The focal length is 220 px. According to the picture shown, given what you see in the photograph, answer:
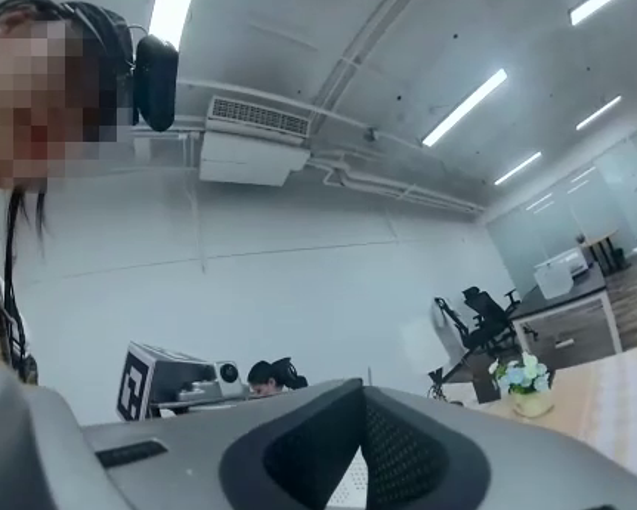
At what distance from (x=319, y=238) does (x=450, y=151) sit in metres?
3.197

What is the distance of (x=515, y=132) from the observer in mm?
3193

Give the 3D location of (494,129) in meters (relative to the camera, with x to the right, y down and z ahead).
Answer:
(3.190, -2.483, 3.080)

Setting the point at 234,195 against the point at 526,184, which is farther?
the point at 526,184

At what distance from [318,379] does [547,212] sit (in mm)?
5522

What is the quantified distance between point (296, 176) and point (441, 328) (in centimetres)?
282.1

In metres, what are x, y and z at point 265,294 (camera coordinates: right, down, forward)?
(-0.477, 0.349, 1.982)

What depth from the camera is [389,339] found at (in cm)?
225.2

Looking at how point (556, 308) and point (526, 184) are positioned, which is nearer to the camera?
point (556, 308)

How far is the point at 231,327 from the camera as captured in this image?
5.724 feet

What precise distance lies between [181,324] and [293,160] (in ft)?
5.634

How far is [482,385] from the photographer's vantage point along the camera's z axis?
55.5 cm

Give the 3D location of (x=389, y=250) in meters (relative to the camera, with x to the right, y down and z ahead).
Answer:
(0.963, -0.066, 2.929)

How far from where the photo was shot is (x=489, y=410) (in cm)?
47.7

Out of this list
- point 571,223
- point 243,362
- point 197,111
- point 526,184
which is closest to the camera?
point 243,362

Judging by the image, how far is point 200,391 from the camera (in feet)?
0.476

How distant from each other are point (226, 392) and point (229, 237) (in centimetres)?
208.7

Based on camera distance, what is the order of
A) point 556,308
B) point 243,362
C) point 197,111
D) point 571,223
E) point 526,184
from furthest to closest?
point 526,184
point 571,223
point 197,111
point 243,362
point 556,308

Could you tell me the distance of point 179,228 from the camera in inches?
75.22

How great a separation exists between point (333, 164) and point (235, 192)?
1.071 meters

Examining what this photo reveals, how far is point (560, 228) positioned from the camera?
2.969 metres

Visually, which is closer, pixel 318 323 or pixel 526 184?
pixel 318 323

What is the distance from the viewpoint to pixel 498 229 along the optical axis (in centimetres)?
432.3
